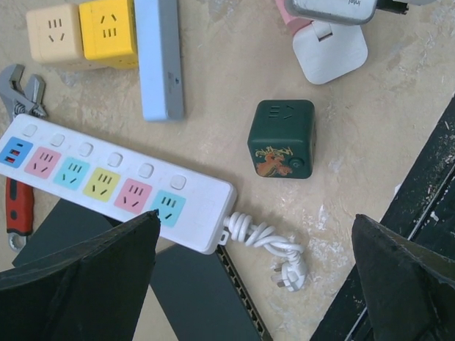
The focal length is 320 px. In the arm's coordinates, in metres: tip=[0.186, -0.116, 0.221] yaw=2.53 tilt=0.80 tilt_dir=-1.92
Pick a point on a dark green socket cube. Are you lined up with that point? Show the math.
Dark green socket cube: pixel (282, 136)
Going straight down, the gripper lands at: (305, 180)
Error right in the image ~ -0.016 m
Error up in the image ~ 0.042 m
Image right, in the arm's axes = (cos(yaw), sin(yaw)) = (cos(2.53), sin(2.53)) = (-0.819, 0.574)
Image up, in the arm's axes = (-sin(yaw), cos(yaw)) = (-0.574, -0.819)
Move = error right * image right + error up * image up = -0.016 * (-0.819, 0.574) + 0.042 * (-0.574, -0.819) = (-0.011, -0.044) m
Target = tip + move = (0.186, -0.116) + (-0.011, -0.044) = (0.175, -0.160) m
Distance to move = sqrt((-0.011)**2 + (-0.044)**2) = 0.045 m
Lined up (within 0.02 m)? 0.045 >= 0.02, so no
